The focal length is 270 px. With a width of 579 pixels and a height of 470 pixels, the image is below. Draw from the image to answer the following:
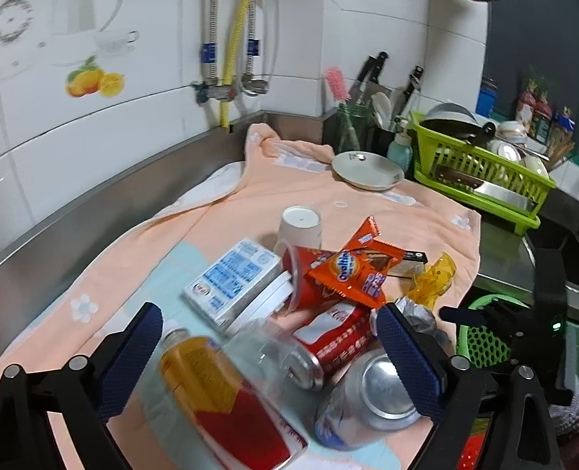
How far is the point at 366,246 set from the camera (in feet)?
0.935

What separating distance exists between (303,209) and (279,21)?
55.1cm

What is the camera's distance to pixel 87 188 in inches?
12.11

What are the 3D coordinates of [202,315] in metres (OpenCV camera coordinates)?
(-0.106, 0.101, 0.315)

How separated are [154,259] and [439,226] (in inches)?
20.45

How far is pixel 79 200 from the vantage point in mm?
291

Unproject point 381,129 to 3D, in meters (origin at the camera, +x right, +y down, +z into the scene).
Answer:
(0.272, -0.303, 0.724)

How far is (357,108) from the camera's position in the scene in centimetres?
68.6

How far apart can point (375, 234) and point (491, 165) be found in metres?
0.444

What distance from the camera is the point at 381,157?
0.699m

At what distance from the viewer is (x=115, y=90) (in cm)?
29.4

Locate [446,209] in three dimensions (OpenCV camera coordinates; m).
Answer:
(0.357, -0.055, 0.544)

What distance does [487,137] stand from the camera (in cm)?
38.4

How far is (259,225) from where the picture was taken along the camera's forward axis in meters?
0.471

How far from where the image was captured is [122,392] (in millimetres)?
67

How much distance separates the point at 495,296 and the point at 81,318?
68.2 cm

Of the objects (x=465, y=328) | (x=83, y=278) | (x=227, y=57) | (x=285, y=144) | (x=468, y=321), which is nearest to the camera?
(x=468, y=321)

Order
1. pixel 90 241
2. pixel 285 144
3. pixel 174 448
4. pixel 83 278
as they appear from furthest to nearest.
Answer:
pixel 285 144 > pixel 90 241 > pixel 83 278 > pixel 174 448

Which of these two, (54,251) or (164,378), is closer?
(164,378)

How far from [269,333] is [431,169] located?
536mm

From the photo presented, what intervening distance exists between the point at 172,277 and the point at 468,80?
3.154ft

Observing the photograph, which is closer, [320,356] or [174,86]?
[320,356]

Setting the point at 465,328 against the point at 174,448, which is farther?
the point at 465,328
